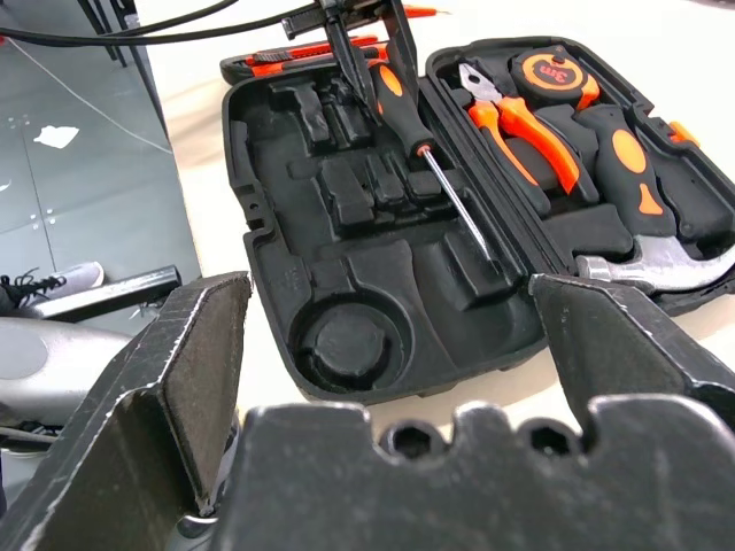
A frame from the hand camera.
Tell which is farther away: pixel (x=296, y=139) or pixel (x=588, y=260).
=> pixel (x=296, y=139)
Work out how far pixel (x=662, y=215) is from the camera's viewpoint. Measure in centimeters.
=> 26.2 centimeters
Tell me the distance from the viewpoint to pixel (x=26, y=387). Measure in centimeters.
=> 35.4 centimeters
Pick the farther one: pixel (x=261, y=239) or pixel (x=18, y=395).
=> pixel (x=18, y=395)
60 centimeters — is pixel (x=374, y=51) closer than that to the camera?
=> yep
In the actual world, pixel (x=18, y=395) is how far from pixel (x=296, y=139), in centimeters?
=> 29.1 centimeters
